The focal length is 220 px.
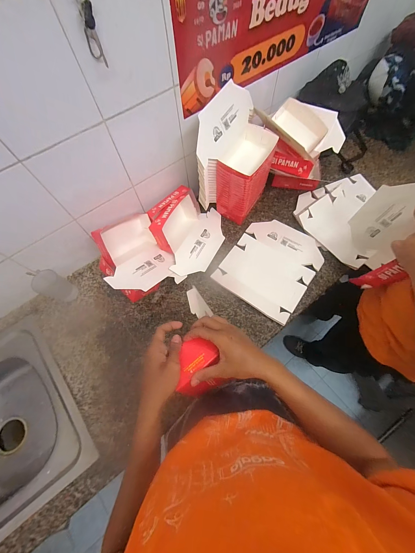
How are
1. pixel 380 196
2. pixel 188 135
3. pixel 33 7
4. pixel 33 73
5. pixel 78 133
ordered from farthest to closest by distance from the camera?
pixel 188 135
pixel 380 196
pixel 78 133
pixel 33 73
pixel 33 7

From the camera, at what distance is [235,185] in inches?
28.23

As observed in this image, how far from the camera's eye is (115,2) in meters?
0.394

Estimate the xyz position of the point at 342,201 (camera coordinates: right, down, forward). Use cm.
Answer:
(52.0, -28.7, 85.8)

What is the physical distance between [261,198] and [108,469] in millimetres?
1026

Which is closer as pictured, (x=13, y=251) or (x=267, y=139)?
(x=13, y=251)

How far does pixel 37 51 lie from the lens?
1.251 ft

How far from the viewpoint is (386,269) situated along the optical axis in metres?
0.565

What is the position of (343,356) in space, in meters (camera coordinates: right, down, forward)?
(0.838, 0.491, 1.374)

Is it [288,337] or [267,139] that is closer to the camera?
[267,139]

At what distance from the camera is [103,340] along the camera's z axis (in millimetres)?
732

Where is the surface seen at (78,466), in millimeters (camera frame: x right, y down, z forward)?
(-347, 509, 598)

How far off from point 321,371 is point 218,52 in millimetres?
1602

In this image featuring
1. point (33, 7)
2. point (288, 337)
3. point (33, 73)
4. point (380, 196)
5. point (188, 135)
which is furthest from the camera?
point (288, 337)

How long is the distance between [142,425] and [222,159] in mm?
703

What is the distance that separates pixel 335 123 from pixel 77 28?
2.550 ft

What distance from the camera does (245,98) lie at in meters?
0.665

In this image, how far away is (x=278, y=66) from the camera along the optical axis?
0.725 m

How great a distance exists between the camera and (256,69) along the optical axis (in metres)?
0.677

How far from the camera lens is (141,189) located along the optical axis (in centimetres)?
73.9

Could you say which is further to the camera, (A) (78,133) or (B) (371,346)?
(B) (371,346)

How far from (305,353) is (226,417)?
4.187 feet

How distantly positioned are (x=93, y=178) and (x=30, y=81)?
0.226 meters
